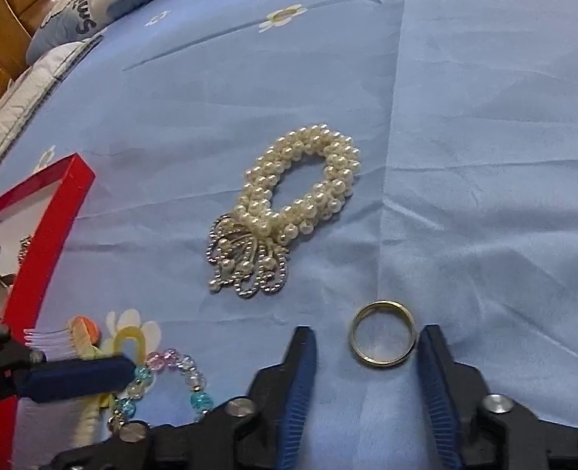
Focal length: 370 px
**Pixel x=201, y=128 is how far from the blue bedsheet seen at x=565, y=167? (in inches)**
8.4

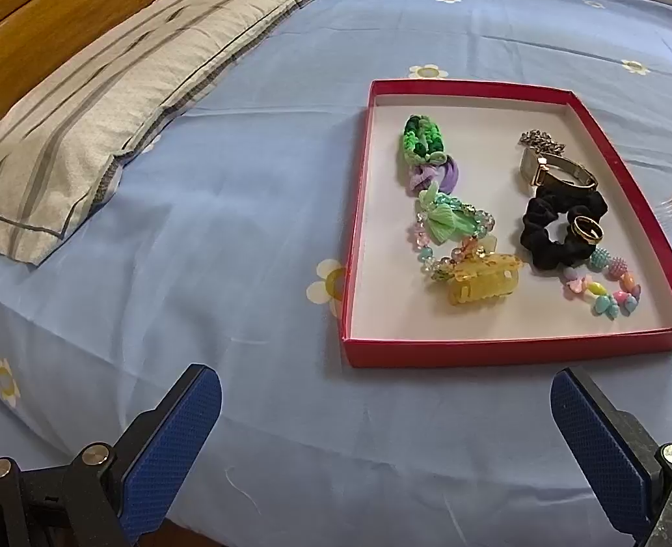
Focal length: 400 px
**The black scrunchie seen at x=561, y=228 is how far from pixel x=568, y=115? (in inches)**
6.7

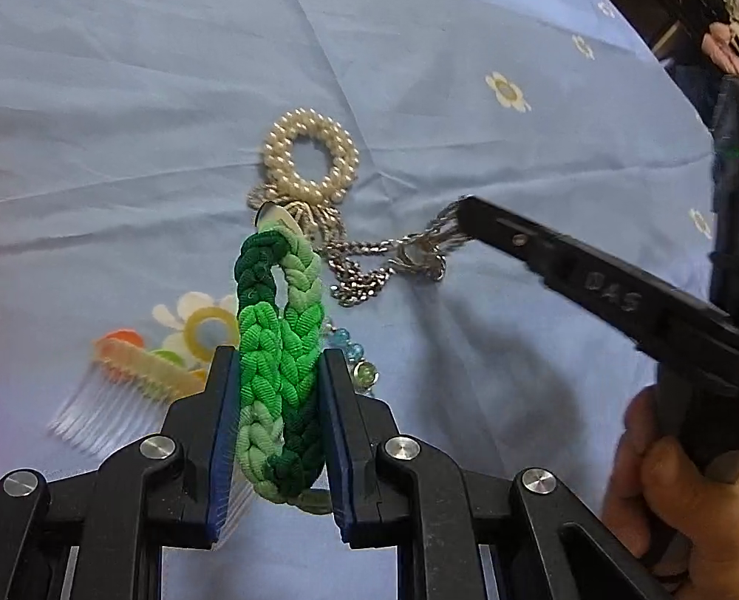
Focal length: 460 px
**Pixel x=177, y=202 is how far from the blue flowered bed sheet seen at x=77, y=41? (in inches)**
5.5

